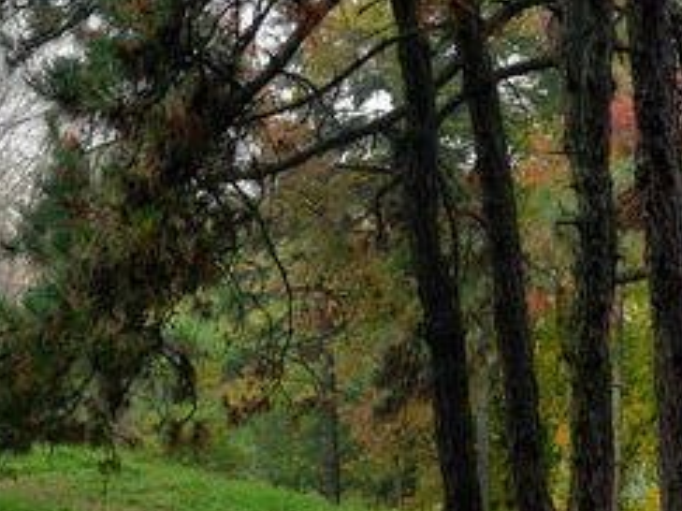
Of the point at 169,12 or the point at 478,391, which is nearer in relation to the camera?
the point at 169,12

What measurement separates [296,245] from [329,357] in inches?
148

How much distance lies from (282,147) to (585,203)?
2023 millimetres

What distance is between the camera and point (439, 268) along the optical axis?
8.38 metres

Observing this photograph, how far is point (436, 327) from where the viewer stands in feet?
27.7

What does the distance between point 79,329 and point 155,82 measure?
5.88 feet

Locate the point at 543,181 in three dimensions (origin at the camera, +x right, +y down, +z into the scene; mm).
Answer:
(3076, -1141, 19869)

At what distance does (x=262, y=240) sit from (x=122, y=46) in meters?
3.13

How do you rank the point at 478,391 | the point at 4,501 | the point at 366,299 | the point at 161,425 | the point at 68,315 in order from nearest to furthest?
the point at 68,315
the point at 161,425
the point at 366,299
the point at 4,501
the point at 478,391

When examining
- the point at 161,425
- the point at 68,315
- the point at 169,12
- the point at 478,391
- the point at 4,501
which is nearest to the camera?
the point at 169,12

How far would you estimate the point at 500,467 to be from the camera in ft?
85.7

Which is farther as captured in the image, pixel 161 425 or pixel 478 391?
pixel 478 391

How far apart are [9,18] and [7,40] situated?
0.50ft

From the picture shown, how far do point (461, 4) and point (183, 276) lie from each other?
109 inches

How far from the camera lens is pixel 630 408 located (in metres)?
22.8

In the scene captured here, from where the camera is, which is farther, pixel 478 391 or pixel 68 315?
pixel 478 391

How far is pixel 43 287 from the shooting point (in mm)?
8164

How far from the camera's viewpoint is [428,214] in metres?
8.32

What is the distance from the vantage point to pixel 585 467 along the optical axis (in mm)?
8762

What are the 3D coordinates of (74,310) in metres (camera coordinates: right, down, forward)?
(-1.50, 0.32, 7.79)

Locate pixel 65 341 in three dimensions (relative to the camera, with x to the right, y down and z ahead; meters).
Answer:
(-1.58, 0.50, 7.96)

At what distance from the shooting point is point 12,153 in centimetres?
3415

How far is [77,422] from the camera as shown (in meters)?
8.78
